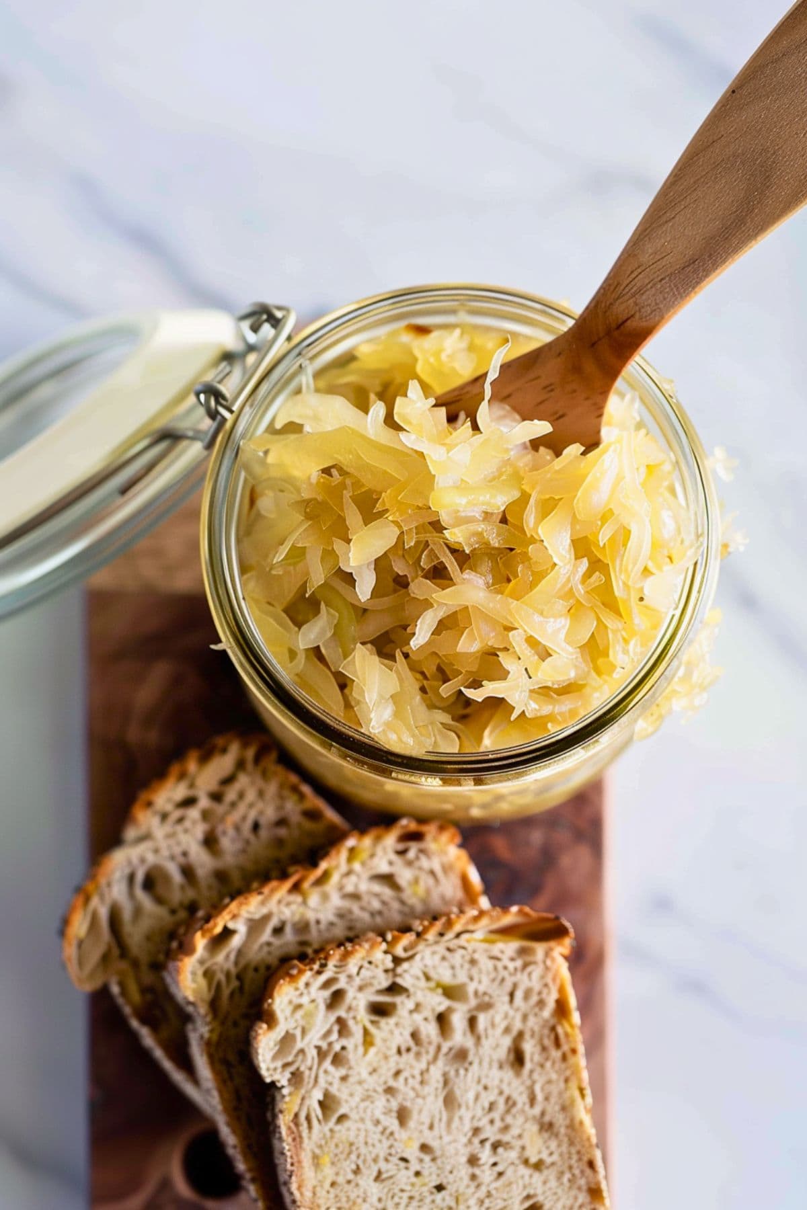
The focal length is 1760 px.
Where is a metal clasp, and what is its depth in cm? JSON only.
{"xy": [251, 375], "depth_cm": 37.2}
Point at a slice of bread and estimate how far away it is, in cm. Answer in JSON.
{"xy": [186, 876], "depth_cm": 42.7}
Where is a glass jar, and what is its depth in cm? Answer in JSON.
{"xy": [445, 772], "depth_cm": 34.6}
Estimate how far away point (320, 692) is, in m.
0.351
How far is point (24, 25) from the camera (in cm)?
47.4
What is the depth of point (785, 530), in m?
0.466
